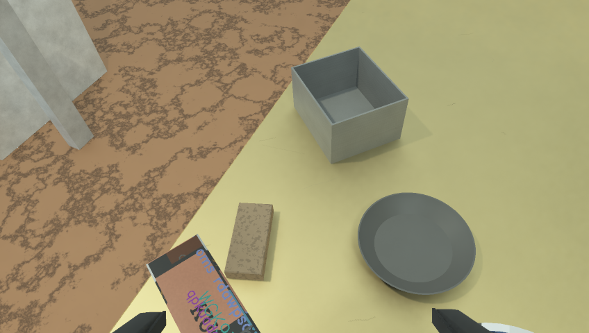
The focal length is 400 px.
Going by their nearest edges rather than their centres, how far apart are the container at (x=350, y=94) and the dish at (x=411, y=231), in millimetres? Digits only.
63
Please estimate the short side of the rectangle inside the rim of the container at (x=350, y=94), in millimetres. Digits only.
75
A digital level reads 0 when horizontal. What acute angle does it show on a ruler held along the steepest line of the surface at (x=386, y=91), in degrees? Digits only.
90
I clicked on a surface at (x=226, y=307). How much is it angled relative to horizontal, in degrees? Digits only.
0
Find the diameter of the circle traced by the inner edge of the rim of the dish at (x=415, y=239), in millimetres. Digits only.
88
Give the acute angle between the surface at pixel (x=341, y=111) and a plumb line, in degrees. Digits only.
90
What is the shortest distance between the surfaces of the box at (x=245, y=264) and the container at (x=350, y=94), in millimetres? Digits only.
75
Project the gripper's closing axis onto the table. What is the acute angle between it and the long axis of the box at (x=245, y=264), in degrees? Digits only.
84
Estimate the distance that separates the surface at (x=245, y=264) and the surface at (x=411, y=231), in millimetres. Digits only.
140
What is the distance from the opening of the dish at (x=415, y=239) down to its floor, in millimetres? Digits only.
12
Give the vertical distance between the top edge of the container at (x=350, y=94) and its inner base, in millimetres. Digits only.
51
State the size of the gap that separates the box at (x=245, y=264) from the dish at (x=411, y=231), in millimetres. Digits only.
73
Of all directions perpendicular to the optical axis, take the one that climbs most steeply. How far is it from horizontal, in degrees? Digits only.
39
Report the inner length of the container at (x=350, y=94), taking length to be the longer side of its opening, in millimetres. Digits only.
88
